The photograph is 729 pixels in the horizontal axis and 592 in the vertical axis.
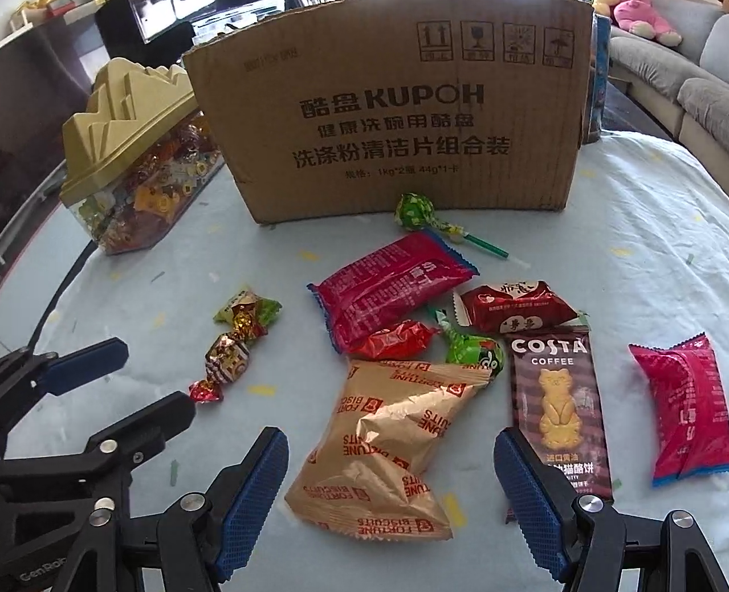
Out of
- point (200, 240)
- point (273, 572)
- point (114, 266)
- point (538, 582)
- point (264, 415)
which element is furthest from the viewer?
point (114, 266)

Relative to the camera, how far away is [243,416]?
0.539 feet

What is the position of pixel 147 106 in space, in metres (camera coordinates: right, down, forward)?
(-0.218, -0.195, 0.264)

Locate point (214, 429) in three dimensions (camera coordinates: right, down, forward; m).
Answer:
(-0.080, 0.067, 0.162)

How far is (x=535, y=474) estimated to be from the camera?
7.7cm

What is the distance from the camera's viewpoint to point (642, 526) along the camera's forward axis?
2.02 inches

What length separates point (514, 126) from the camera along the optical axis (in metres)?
0.172

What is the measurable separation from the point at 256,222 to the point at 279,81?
12.2 centimetres

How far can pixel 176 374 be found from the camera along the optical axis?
0.192 metres

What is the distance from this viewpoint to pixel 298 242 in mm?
243

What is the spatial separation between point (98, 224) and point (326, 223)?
25.0cm

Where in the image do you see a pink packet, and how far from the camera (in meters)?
[685,411], 0.092 meters

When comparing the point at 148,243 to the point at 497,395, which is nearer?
the point at 497,395

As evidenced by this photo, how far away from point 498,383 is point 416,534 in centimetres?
7.9

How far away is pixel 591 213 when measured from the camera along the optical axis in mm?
210

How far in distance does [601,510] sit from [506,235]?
0.178 m

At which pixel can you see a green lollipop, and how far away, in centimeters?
[420, 214], 21.2 centimeters

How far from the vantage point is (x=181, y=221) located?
0.313 meters

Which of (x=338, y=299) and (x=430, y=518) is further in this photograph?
(x=338, y=299)

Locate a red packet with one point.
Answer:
(392, 291)

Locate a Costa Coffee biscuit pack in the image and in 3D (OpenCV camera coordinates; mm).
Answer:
(554, 399), at (81, 43, 129)
